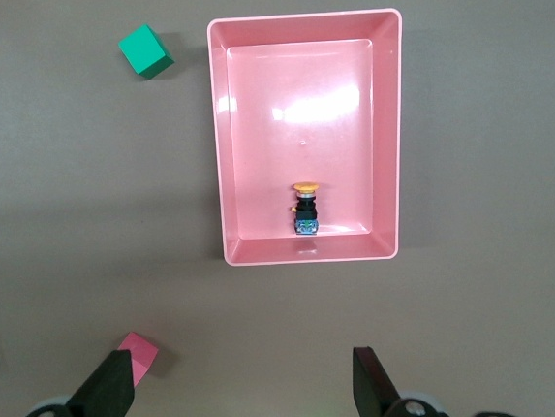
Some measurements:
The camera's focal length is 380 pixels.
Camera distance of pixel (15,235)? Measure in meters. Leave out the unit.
0.615
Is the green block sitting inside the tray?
No, it's outside
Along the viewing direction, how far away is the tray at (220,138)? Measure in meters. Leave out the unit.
0.514
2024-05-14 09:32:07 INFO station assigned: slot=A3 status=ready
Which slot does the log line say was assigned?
Slot A3
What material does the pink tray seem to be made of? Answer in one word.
Plastic
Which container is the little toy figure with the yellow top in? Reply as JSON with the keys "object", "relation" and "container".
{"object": "toy figure", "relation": "in", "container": "pink tray"}
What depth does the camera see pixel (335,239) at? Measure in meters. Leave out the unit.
0.603
